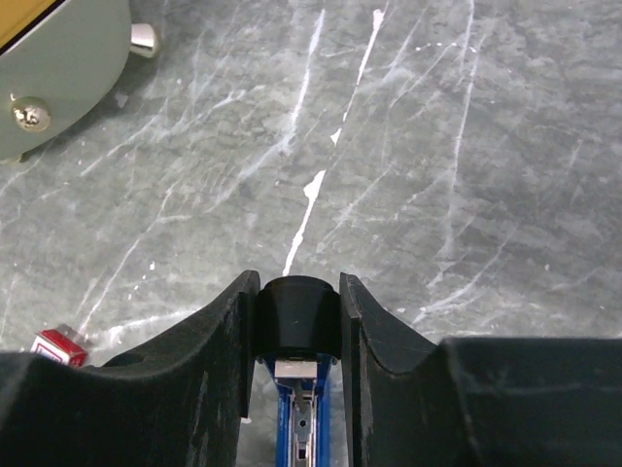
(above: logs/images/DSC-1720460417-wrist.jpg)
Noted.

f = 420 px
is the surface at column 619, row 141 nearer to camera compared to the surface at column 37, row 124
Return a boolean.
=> True
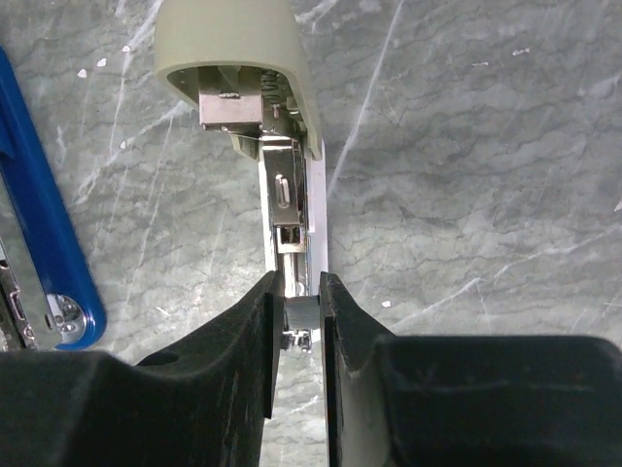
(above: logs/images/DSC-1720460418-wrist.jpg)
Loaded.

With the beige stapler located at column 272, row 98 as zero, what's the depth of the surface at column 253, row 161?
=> 9.9 cm
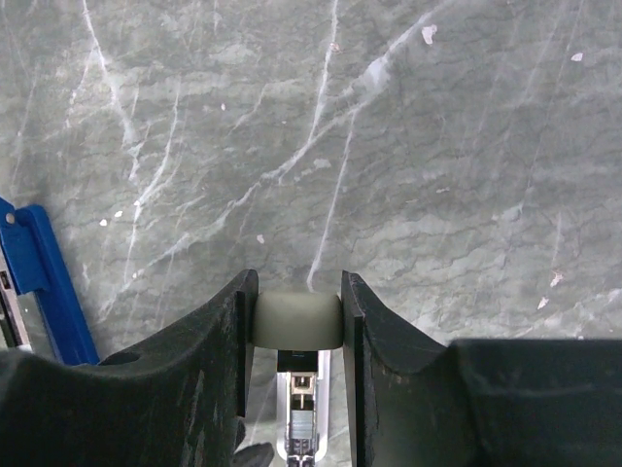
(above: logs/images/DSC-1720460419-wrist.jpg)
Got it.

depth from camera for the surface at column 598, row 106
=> 21.5 cm
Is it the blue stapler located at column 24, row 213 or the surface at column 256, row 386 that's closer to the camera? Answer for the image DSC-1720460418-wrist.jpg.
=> The surface at column 256, row 386
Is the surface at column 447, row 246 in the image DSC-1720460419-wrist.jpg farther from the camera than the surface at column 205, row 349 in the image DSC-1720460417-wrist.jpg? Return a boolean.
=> True
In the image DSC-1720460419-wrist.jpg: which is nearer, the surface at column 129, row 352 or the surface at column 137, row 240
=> The surface at column 129, row 352
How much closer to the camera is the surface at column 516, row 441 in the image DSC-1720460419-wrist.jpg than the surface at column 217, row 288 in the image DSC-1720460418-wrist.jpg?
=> 18.7 cm
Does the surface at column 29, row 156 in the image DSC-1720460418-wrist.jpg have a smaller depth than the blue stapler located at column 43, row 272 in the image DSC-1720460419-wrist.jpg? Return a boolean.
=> True
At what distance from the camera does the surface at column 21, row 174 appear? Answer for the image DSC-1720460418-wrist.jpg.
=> 19.8 cm
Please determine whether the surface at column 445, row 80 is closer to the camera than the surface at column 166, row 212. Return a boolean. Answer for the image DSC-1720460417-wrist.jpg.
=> True
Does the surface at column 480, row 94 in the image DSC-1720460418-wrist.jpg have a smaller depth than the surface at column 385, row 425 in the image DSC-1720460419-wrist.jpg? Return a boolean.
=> False
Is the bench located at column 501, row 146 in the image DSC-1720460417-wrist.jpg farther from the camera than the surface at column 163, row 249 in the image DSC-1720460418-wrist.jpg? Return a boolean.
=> True
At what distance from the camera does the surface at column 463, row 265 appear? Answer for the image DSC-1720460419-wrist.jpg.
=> 23.3 cm
